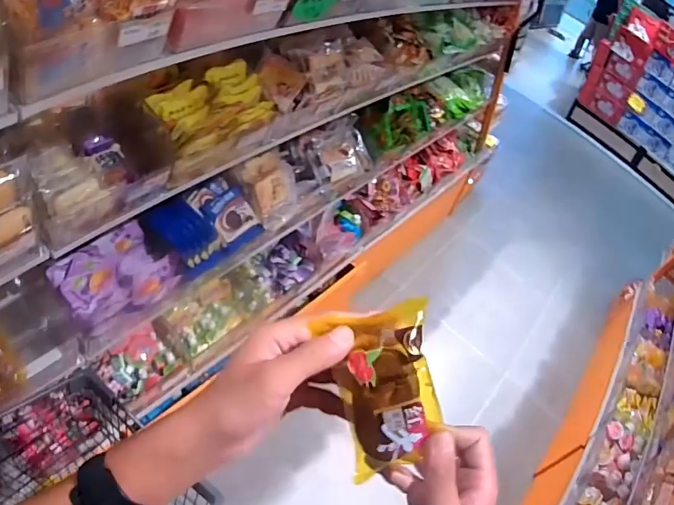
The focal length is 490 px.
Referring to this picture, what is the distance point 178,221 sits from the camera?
3.133ft

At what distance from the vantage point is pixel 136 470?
0.889 ft

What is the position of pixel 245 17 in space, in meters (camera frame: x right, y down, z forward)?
(-0.134, -0.384, 0.722)

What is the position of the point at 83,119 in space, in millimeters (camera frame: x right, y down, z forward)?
(-465, -260, 808)

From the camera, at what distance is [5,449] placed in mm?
794

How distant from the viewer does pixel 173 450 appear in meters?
0.275

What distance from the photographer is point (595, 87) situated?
454.9cm

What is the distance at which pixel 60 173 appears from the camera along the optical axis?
70.5cm

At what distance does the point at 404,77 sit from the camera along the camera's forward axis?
1.374 m

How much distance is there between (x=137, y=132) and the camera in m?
0.862

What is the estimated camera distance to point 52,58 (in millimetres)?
491
